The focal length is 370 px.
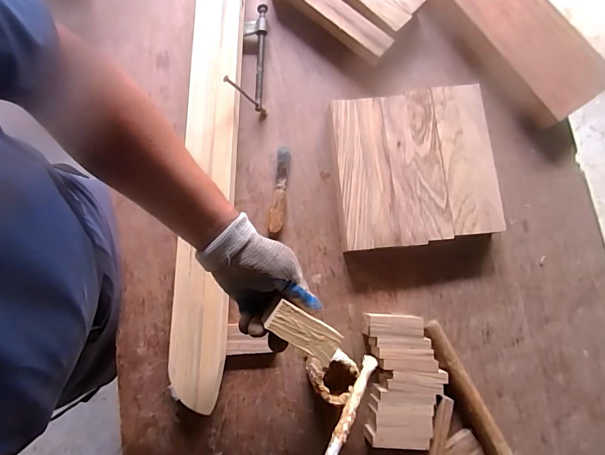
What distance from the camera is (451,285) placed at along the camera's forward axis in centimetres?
64.9

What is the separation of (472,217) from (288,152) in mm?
313

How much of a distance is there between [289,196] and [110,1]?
20.18 inches

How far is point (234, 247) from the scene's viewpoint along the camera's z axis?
0.392m

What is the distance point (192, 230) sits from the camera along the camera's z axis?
39.3 cm

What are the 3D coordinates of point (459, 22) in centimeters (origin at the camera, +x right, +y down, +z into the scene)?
(27.6, -36.8, 69.0)

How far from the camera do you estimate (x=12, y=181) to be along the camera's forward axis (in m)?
0.217

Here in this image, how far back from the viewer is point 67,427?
1142mm

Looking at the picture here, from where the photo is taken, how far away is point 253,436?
1.925 ft

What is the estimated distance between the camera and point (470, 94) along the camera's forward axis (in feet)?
2.139

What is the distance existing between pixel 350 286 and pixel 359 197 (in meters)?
0.149

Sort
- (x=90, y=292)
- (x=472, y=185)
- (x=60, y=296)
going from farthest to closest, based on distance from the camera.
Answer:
(x=472, y=185) > (x=90, y=292) > (x=60, y=296)

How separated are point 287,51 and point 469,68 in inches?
12.91

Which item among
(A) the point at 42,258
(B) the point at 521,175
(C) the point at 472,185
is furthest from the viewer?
(B) the point at 521,175

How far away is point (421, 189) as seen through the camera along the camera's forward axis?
623mm

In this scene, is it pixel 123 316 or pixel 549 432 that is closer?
pixel 123 316

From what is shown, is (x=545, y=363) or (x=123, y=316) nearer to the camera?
(x=123, y=316)

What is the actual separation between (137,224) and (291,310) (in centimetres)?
33.4

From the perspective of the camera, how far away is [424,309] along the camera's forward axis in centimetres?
63.9

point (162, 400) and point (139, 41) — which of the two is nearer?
point (162, 400)

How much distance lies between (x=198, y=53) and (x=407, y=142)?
384 millimetres

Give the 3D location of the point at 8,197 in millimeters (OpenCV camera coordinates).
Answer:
(-186, -19, 214)

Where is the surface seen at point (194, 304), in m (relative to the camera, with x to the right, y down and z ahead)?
(-0.168, 0.117, 0.557)
